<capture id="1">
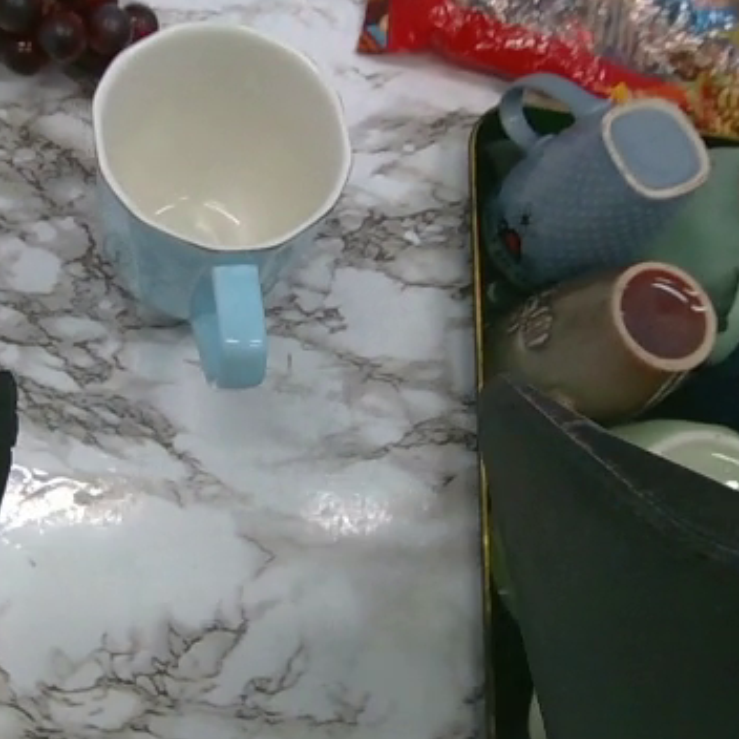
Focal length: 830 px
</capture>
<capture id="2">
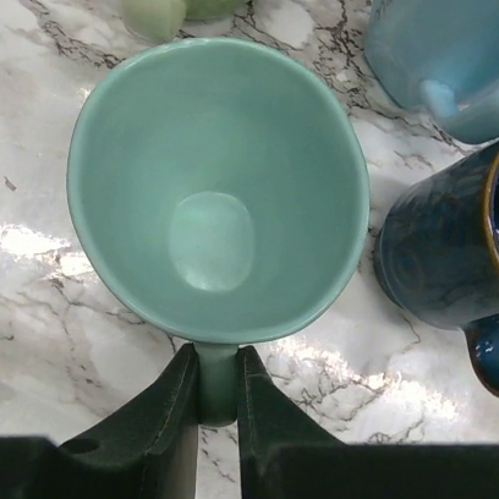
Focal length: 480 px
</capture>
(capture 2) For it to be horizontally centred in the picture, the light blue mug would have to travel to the left.
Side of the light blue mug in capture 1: left.
